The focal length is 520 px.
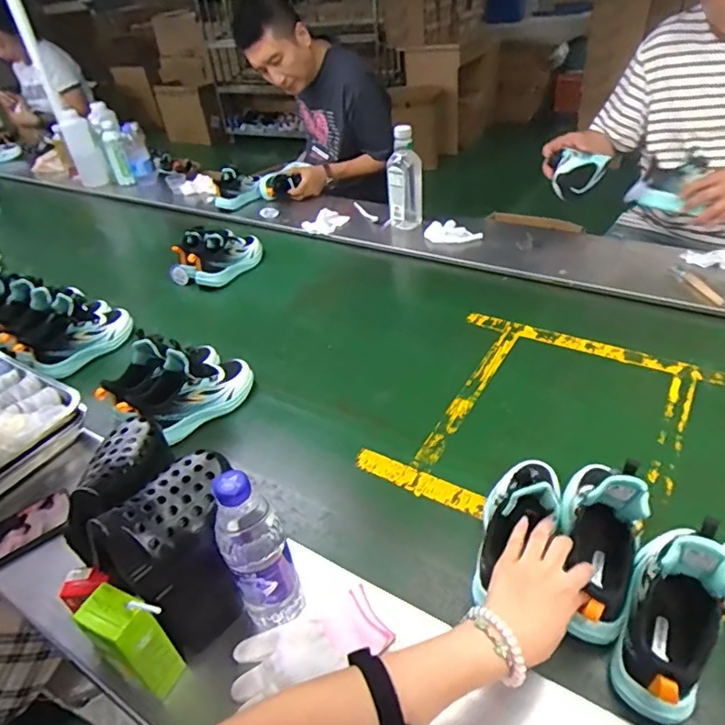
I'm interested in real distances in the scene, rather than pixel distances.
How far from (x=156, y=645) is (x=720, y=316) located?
3.405 feet

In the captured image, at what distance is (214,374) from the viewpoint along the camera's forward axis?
0.85 m

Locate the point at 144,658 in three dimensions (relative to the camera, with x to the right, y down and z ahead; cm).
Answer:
(-20.4, 27.6, 48.6)

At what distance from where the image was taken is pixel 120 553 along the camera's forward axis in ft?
1.58

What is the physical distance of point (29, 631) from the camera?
0.75 m

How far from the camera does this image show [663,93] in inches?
49.03

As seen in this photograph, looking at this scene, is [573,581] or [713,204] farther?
[713,204]

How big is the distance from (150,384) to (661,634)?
73.4 cm

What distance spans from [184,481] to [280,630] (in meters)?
0.19

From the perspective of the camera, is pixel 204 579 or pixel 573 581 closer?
pixel 573 581

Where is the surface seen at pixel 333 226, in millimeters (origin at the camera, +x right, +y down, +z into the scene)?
(-77, -362, 1384)

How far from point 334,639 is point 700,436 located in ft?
2.21

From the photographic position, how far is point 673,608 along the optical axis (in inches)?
21.57

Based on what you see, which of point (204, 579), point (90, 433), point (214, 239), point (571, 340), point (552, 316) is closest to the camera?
point (204, 579)

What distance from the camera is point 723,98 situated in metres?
1.18

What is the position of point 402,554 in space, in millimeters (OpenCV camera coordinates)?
(65, 311, 843)

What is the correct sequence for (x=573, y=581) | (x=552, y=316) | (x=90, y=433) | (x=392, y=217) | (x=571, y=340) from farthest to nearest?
(x=392, y=217)
(x=552, y=316)
(x=571, y=340)
(x=90, y=433)
(x=573, y=581)

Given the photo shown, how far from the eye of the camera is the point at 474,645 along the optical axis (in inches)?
16.91

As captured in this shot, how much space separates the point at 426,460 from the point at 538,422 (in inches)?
7.73

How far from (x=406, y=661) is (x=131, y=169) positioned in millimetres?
1740

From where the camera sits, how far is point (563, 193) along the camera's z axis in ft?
3.57

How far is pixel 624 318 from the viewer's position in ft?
3.44

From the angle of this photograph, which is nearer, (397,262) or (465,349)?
(465,349)
